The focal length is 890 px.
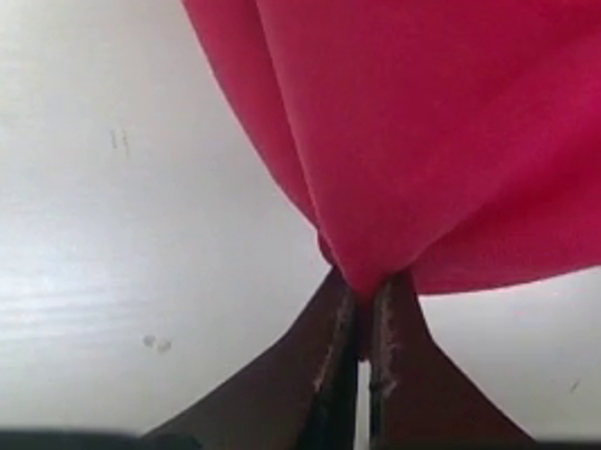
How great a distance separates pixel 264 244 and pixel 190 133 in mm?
44

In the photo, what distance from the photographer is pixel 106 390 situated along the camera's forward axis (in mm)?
293

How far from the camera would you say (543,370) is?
33.3 cm

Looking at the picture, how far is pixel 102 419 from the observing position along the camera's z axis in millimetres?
296

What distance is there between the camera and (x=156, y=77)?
27.0 centimetres

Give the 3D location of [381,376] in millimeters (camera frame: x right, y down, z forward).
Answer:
(9, 16, 95)

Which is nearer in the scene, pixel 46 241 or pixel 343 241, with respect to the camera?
pixel 343 241

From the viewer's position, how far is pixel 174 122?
275 mm

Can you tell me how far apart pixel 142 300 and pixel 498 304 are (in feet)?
0.412

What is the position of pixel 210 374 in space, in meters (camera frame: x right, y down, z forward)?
(-0.029, 0.049, 0.300)

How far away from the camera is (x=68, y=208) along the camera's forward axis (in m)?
0.275

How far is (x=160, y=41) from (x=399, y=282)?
0.526ft

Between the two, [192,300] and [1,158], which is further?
[192,300]

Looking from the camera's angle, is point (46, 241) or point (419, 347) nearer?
point (419, 347)

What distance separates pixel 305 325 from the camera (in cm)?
11.4

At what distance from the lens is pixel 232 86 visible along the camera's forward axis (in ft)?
0.874

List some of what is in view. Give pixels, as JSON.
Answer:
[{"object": "cloth", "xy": [541, 52]}]
